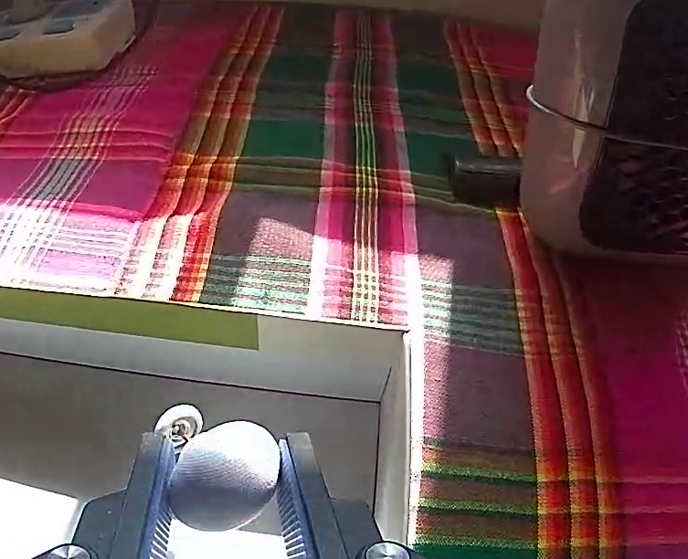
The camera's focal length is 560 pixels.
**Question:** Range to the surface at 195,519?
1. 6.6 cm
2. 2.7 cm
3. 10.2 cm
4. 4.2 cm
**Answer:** 3.

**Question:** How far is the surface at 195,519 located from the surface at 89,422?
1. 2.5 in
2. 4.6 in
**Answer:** 1.

